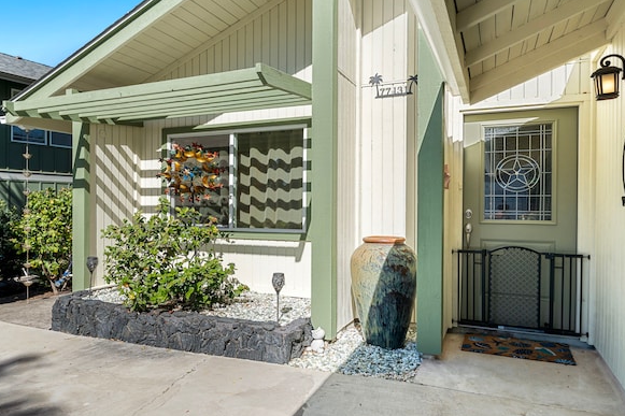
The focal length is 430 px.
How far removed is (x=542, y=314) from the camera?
4.23m

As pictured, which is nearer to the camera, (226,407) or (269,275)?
(226,407)

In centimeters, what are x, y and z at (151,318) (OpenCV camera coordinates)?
(-153, 105, 411)

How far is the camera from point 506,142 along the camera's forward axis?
439cm

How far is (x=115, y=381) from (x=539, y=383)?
317cm

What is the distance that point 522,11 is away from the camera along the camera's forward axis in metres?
2.88

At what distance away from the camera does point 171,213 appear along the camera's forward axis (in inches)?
245

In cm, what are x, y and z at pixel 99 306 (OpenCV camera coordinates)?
(-215, 100, 439)

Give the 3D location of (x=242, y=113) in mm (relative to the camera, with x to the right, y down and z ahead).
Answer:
(-903, -1225, 5597)

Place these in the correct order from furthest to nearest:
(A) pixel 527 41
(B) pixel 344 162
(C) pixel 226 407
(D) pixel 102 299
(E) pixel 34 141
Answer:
(E) pixel 34 141 > (D) pixel 102 299 > (B) pixel 344 162 > (A) pixel 527 41 > (C) pixel 226 407

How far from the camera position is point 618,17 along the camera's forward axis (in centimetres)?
318

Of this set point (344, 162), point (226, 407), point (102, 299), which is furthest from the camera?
point (102, 299)

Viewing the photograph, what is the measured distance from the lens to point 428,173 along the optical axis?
11.7ft

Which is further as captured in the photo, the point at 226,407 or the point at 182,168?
the point at 182,168

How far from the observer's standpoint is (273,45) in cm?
552

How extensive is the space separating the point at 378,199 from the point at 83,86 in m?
4.18

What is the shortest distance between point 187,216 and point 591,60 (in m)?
4.34

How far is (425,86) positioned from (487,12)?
111 centimetres

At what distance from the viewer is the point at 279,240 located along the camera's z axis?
17.7 feet

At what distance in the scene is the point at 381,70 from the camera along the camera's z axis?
4.72 meters

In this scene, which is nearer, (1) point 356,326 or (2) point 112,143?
(1) point 356,326

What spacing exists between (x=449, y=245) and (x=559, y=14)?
2078 millimetres

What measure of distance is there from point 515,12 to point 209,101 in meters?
3.01
